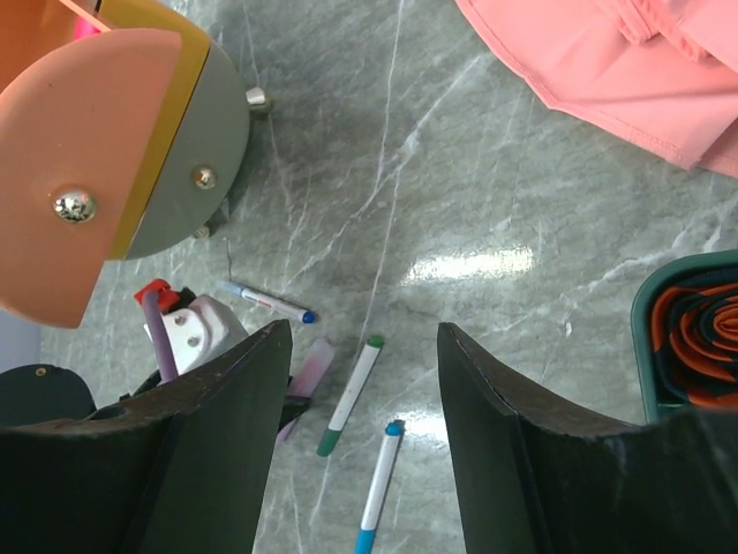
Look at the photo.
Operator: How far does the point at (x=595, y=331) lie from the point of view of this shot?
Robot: 28.9 centimetres
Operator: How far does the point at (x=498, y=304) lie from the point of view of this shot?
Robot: 32.4 centimetres
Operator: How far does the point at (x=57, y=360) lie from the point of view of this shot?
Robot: 72.6 centimetres
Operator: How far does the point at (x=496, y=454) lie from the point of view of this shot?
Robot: 7.4 centimetres
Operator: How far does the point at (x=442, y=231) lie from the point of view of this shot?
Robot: 35.0 centimetres
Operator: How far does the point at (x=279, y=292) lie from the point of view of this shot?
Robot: 44.6 centimetres
